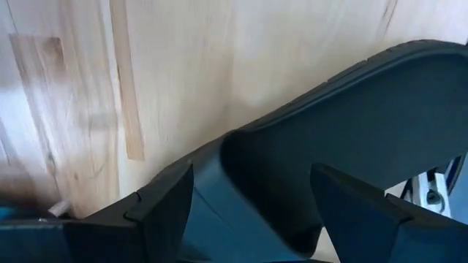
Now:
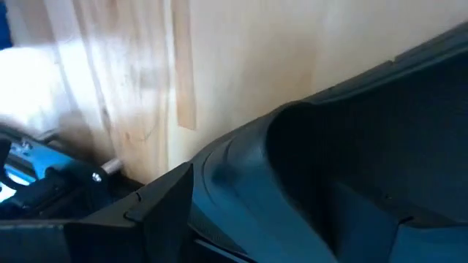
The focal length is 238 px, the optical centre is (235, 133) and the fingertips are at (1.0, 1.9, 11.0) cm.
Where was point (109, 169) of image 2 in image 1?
[57, 212]
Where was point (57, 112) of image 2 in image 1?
out of view
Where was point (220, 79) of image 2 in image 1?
[162, 113]
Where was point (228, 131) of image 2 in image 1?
[177, 159]
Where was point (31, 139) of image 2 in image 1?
out of view
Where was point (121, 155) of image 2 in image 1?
[69, 196]
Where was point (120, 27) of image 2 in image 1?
[67, 81]
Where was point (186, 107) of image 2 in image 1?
[134, 142]
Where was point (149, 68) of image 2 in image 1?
[98, 113]
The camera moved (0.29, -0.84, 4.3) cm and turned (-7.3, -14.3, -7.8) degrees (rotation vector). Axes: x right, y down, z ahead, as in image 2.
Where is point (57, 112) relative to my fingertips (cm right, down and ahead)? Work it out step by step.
Same point in image 1: out of view, so can't triangulate
Depth ≈ 23.2 cm
Right of the camera ≈ -17.7 cm
Down from the camera ≈ -2.1 cm
From the fingertips = (right, down, depth) - fingertips = (-17.7, -2.1, 23.2) - (1.0, 1.9, 11.0) = (-18.7, -4.0, 12.2) cm
Would closing now pinch that exact spot? no
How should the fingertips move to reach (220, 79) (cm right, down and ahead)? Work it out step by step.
Same point in image 1: (162, 113)
Lens distortion: small
Without the rotation = (162, 113) rotated by (7.3, 14.3, 7.8) degrees = (228, 78)
Parallax in x = 228 - 220 = 8 px, too small to triangulate
Depth ≈ 14.4 cm
Right of the camera = (x - centre x) * depth / focal length = (220 - 235) * 14.4 / 238 = -0.9 cm
Down from the camera = (y - centre y) * depth / focal length = (79 - 133) * 14.4 / 238 = -3.3 cm
From the fingertips = (right, down, depth) - fingertips = (-0.9, -3.3, 14.4) - (1.0, 1.9, 11.0) = (-1.9, -5.2, 3.4) cm
Would closing now pinch that exact spot? no
